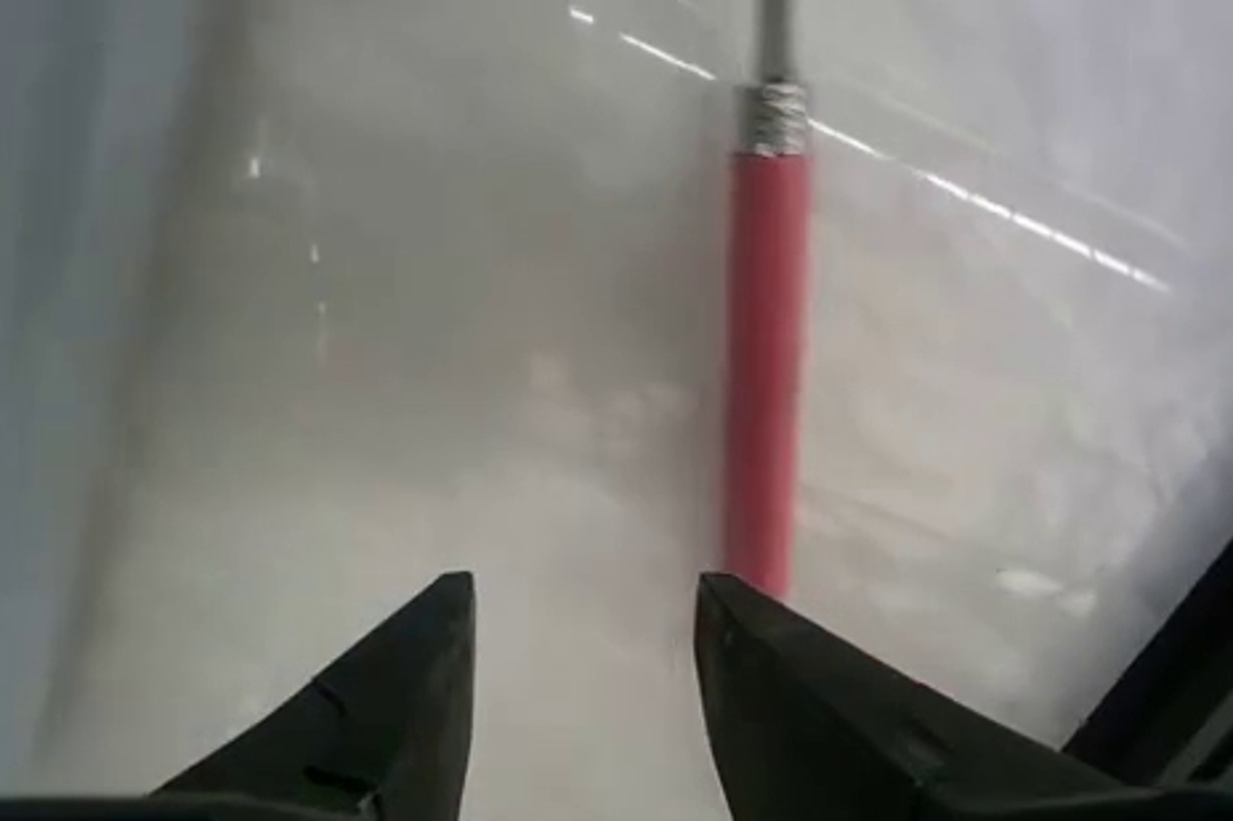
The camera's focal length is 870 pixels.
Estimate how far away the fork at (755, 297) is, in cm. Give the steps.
Real span ≈ 1.1 cm
Edge pixels: (728, 297), (805, 299)
Span in the image = sqrt((805 - 728)^2 + (299 - 297)^2) = 77 px
Distance from the camera = focal length * real span / span in the image = 870 * 1.1 / 77 = 12.4 cm
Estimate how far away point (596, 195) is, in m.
0.119
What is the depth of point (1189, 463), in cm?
13.5
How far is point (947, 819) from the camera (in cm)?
5.6
